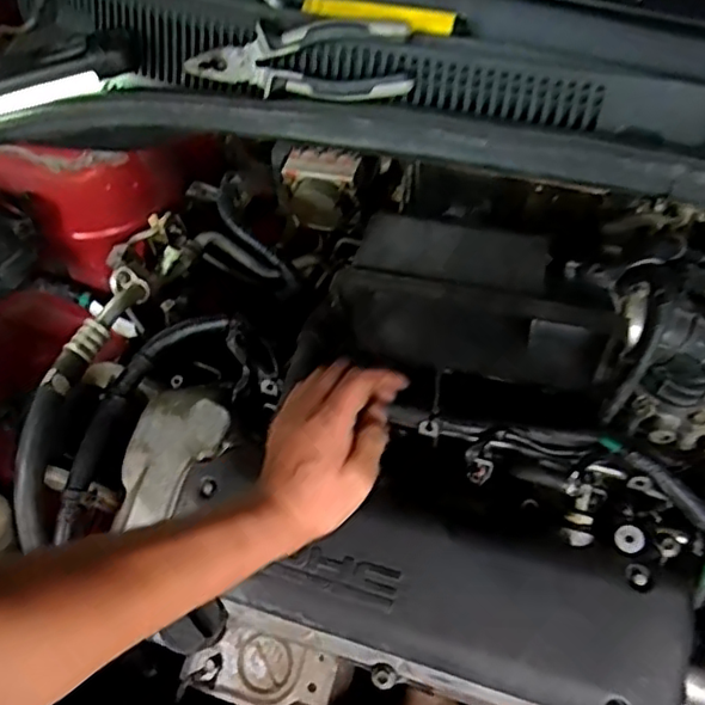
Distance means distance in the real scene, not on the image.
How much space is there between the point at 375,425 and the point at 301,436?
0.184ft

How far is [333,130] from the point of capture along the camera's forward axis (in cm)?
53.4

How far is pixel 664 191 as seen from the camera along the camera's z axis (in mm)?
489

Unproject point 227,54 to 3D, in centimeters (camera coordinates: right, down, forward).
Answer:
(-10.1, -24.1, 55.8)

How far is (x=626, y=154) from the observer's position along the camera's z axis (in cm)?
48.4

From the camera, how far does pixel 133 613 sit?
0.39 m

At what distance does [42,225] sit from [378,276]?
374 mm

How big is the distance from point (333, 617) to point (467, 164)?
36.0 cm

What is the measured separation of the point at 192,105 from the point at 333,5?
0.14 metres

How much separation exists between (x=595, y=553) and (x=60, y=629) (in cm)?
36.7

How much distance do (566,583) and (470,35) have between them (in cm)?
41.4

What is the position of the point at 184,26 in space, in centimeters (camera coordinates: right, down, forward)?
(-14.1, -27.3, 57.9)

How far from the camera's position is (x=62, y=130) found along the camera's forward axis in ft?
2.04

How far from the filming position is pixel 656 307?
54.2 cm

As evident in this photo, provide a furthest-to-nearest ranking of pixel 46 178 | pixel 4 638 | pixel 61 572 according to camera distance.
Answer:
pixel 46 178 > pixel 61 572 > pixel 4 638

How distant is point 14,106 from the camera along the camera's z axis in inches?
23.28

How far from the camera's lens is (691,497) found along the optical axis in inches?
20.86

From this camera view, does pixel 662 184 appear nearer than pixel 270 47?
Yes

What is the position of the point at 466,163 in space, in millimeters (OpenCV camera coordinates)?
(87, -144, 525)

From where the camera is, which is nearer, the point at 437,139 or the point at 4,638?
the point at 4,638

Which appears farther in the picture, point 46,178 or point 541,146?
point 46,178

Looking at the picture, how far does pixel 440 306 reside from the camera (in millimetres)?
653

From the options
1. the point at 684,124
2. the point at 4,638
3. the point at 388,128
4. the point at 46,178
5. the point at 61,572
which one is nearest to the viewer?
the point at 4,638
